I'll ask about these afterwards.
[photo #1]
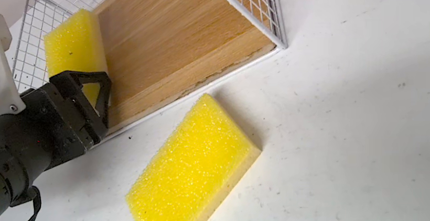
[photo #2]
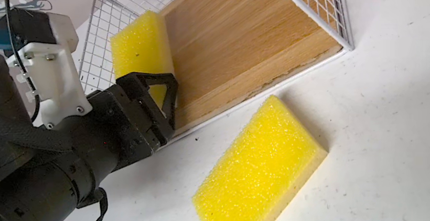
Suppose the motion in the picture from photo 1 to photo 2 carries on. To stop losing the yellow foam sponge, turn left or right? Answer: right
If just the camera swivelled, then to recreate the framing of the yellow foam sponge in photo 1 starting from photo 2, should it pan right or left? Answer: right
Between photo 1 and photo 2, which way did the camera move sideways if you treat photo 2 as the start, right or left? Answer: right
